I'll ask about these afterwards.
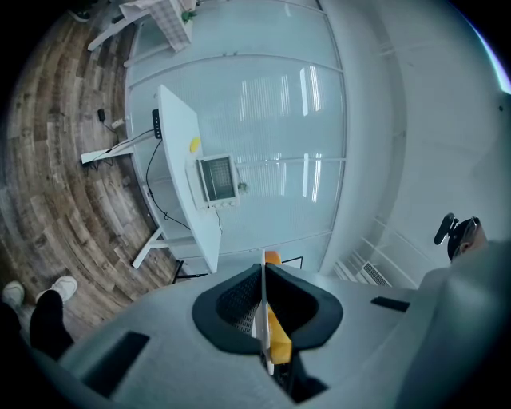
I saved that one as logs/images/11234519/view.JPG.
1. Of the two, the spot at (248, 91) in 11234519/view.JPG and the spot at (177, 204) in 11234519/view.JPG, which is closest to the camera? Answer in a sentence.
The spot at (248, 91) in 11234519/view.JPG is the nearer one.
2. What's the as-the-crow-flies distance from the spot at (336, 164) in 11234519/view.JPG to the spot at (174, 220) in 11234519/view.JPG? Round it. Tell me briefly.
About 7 ft, straight-line.
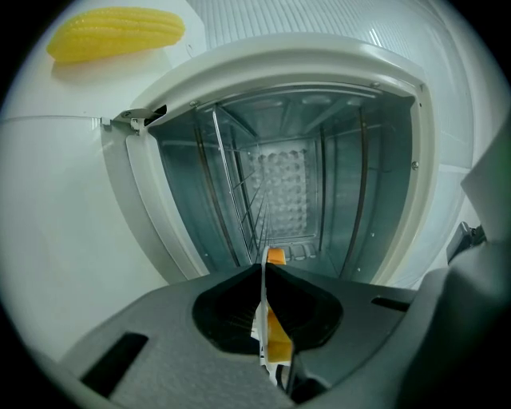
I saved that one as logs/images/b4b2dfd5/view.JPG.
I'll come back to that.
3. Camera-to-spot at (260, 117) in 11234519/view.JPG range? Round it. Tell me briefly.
Close to 3 ft.
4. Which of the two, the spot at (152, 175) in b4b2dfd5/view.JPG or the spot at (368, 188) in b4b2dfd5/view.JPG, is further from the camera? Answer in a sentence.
That would be the spot at (368, 188) in b4b2dfd5/view.JPG.
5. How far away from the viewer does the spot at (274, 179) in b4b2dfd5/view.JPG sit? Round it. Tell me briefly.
About 1 ft.
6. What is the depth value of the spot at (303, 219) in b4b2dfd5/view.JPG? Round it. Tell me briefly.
Maybe 1 ft.
